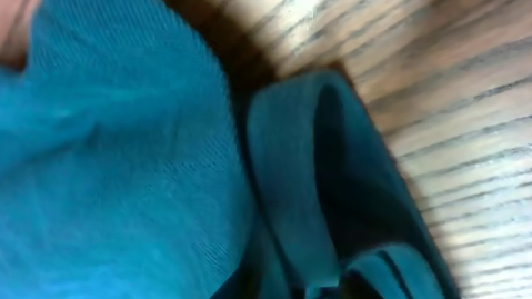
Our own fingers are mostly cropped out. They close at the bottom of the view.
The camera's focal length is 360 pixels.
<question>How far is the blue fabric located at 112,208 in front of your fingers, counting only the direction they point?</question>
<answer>36 mm</answer>
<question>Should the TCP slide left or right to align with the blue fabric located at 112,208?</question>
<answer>Left</answer>
